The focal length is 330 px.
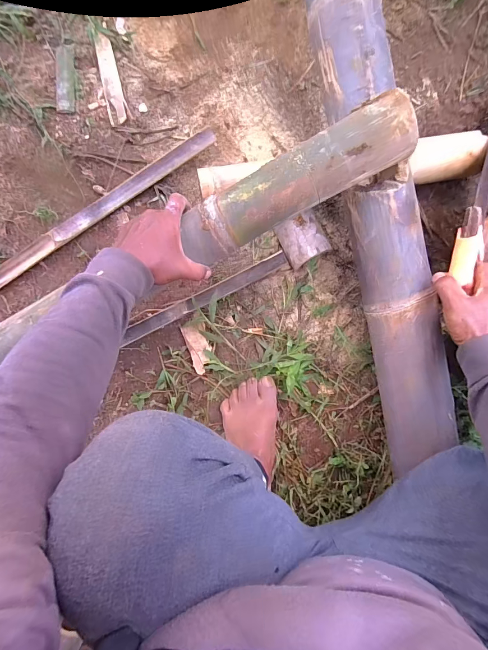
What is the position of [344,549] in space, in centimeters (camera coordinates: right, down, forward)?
(11.8, 26.5, 38.3)

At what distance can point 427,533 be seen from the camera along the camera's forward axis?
38.2 cm

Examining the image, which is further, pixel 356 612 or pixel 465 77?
pixel 465 77

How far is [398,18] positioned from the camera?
2.111 ft

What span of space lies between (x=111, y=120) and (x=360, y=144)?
0.537m

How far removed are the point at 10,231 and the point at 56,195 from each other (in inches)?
4.75

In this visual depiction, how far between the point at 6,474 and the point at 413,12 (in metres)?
0.965

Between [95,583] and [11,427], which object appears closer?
[95,583]

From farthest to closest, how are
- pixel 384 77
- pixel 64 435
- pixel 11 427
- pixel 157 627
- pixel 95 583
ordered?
1. pixel 384 77
2. pixel 64 435
3. pixel 11 427
4. pixel 157 627
5. pixel 95 583

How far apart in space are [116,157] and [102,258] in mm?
392

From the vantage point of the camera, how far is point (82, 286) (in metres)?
0.355

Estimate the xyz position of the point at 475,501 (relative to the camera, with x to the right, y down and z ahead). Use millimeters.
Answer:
(276, 211, 387)

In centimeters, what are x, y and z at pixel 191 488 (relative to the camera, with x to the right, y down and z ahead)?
(-3.5, 11.0, 21.9)

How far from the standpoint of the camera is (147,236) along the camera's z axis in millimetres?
411

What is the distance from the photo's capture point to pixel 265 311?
613mm

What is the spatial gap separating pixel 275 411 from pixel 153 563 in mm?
397

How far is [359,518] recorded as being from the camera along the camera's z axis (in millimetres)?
430

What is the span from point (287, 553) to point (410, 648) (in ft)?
0.382

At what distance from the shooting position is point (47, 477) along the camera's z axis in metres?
0.242

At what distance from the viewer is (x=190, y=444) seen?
0.850ft

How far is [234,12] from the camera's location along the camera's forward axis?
68.1 centimetres

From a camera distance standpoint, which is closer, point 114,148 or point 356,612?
point 356,612

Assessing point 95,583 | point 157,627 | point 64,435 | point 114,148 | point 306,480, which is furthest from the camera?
point 114,148
